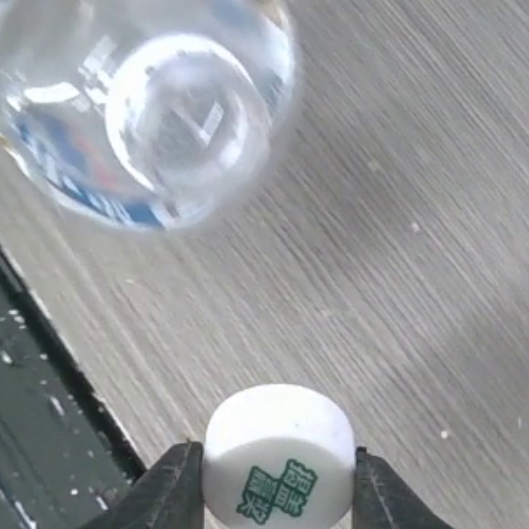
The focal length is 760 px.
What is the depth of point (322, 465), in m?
0.13
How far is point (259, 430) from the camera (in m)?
0.13
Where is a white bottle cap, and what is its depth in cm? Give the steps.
Position in the image: (280, 437)
Edge pixels: (203, 462), (353, 462)
Apparent size = 353 - 203 = 150 px
Actual size ≈ 2.7 cm
Depth = focal length · actual size / apparent size = 760 · 2.7 / 150 = 13.7 cm
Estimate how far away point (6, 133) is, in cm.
15.9
